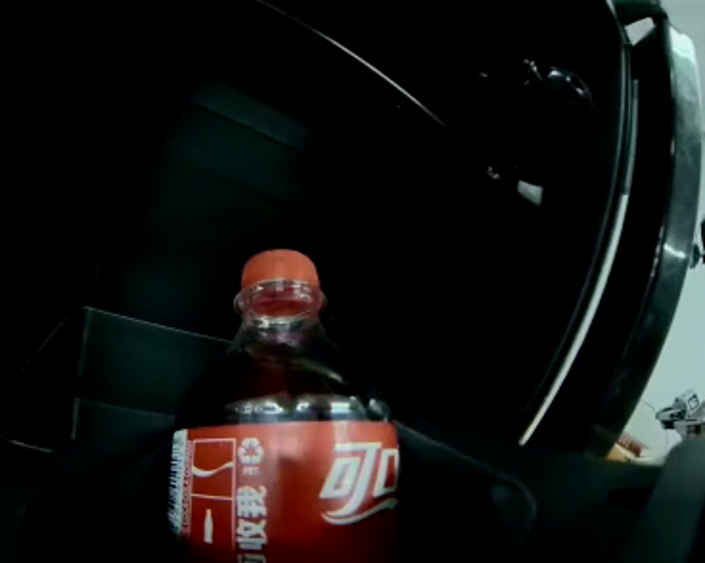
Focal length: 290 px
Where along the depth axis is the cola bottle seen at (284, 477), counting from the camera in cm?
Approximately 6.1 centimetres.
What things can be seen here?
A capped bottle of dark liquid with a red label, a dark curved surface with a shiny rim, and some small, unclear items in the bright area at the right.
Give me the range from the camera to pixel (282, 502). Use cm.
Approximately 5.9 centimetres.
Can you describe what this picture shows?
A bottle of dark drink with a red cap and a red label with white Chinese characters stands against a very dark background, with a curved, shiny edge and a bright area off to the right.
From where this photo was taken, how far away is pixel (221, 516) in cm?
Approximately 5.5 centimetres.
